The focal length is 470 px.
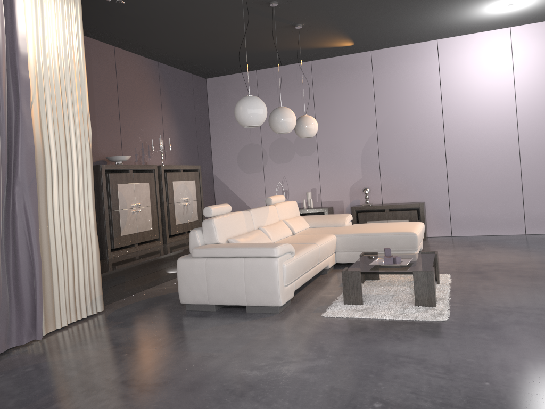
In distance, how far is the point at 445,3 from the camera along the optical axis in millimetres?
5616

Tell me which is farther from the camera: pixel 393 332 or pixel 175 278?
pixel 175 278

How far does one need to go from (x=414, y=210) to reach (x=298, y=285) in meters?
3.47

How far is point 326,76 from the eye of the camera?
7.80 meters

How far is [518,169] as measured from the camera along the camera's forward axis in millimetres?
6810

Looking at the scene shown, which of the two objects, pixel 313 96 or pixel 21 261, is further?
pixel 313 96

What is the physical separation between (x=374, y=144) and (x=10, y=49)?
5.47 meters

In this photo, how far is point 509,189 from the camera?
22.5ft

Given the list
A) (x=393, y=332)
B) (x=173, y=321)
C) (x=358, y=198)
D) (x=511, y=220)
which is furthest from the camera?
(x=358, y=198)

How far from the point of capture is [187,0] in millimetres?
4957

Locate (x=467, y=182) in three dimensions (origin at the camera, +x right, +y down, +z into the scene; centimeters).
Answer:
(292, 2, 706)

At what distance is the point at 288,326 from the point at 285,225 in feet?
7.00

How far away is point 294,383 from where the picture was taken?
7.92 feet

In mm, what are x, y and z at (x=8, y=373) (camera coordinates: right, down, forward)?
(-1596, 1164, 2854)

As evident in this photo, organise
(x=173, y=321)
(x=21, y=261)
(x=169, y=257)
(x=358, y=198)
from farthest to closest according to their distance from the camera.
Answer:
1. (x=358, y=198)
2. (x=169, y=257)
3. (x=173, y=321)
4. (x=21, y=261)

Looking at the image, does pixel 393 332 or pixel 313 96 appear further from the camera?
pixel 313 96

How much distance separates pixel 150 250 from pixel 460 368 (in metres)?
4.19

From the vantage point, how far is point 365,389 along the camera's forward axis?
2293 mm

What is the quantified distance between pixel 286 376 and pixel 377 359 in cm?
53

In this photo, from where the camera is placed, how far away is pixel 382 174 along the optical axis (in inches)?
296

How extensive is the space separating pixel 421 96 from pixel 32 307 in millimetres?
6020

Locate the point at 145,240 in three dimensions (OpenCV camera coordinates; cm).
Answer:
(-162, 75, 597)

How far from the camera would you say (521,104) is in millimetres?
6774
